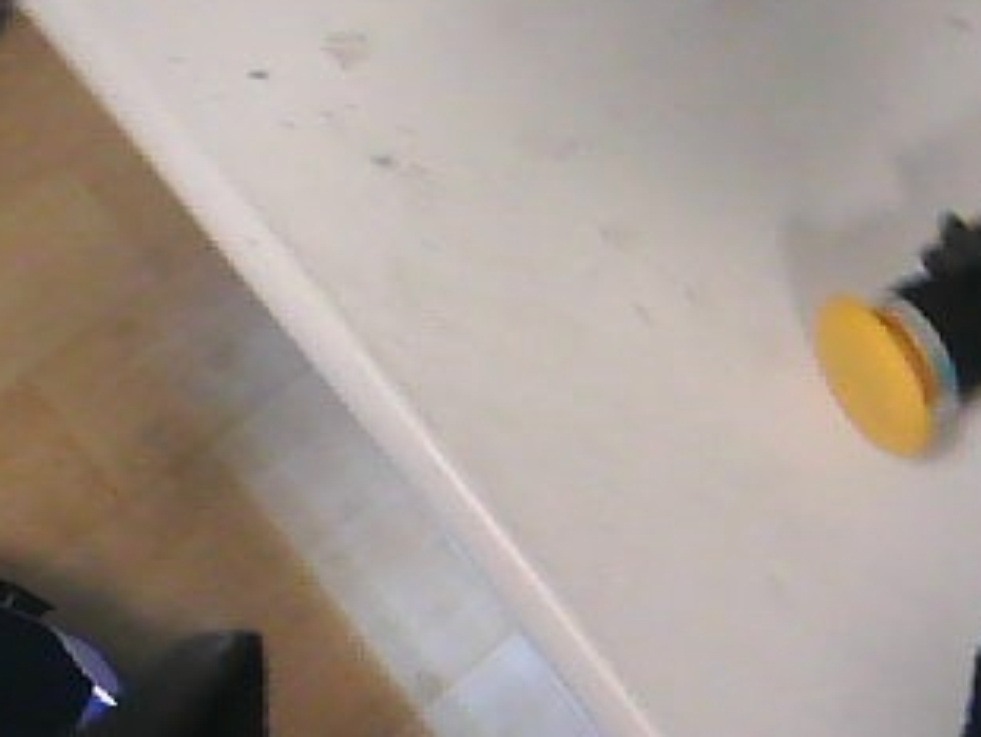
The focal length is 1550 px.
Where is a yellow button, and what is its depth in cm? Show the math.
Position in the image: (887, 390)
Edges: (829, 301), (926, 446)
Size in the image = sqrt((926 - 829)^2 + (446 - 301)^2) = 174 px
Physical size ≈ 3.8 cm
Depth = focal length * physical size / size in the image = 1550 * 3.8 / 174 = 33.9 cm
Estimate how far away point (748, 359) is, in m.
0.37
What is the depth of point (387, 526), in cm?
116.7
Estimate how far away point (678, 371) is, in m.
0.37
